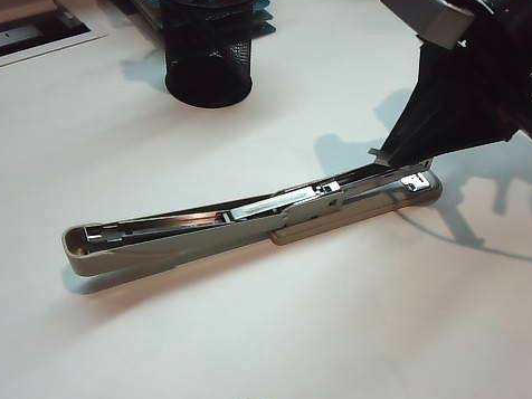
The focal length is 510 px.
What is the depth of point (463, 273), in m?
0.384
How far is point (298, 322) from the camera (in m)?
0.340
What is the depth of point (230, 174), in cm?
42.6
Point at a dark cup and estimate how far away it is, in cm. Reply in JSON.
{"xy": [207, 11], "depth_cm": 43.2}
